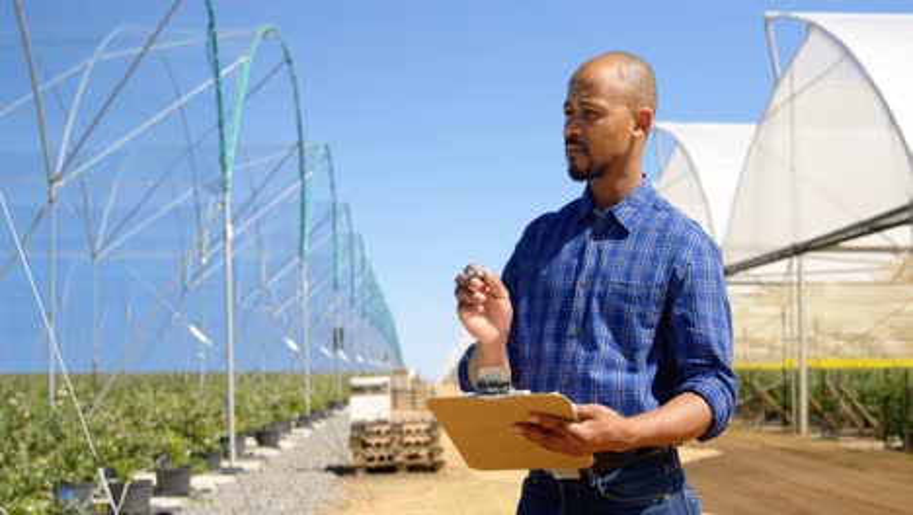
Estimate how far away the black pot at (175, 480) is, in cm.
1270.3
